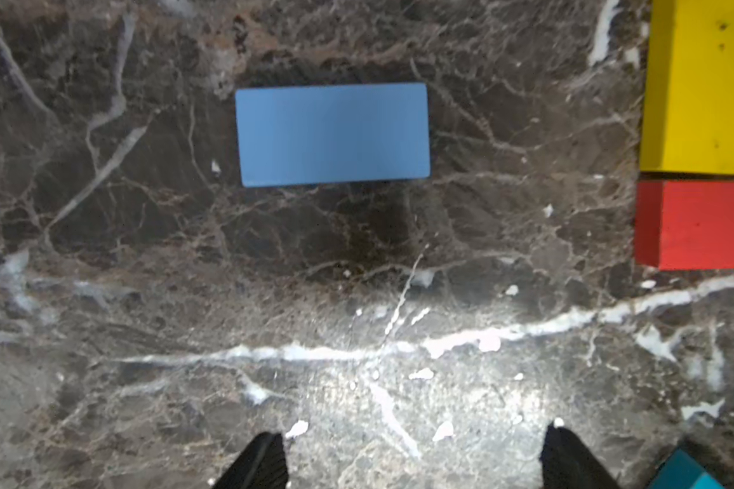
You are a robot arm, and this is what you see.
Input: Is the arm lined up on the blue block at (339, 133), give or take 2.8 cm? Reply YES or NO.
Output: NO
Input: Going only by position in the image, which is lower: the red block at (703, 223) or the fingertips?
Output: In the image, the fingertips appear lower than the red block at (703, 223).
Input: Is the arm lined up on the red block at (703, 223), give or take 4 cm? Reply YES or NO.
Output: NO
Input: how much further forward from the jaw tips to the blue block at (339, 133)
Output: It's 6.9 cm.
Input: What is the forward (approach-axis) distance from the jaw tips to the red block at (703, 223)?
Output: Something like 6.8 cm.
